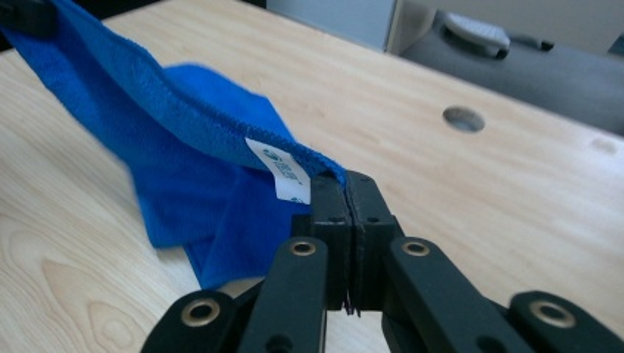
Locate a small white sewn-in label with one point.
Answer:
(284,175)

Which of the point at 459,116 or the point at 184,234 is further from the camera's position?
the point at 459,116

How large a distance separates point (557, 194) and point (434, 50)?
161.4 cm

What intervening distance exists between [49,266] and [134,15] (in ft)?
1.506

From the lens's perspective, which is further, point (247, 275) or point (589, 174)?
point (589, 174)

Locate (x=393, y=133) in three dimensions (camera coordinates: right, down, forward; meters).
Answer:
(0.093, -0.049, 0.361)

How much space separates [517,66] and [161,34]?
1754 mm

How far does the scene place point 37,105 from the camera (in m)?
0.362

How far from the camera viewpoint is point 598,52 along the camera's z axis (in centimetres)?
118.7

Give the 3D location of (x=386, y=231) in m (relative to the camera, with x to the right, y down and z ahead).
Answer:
(0.018, 0.013, 0.077)

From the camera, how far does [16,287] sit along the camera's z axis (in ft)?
0.742

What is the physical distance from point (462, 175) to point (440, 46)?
5.529 feet

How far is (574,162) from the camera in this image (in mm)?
344

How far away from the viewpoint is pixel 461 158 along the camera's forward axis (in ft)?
1.113

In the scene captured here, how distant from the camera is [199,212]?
0.259 metres

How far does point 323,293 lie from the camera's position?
57mm

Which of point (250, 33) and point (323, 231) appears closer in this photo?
point (323, 231)

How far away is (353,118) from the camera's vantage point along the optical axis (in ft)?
1.231
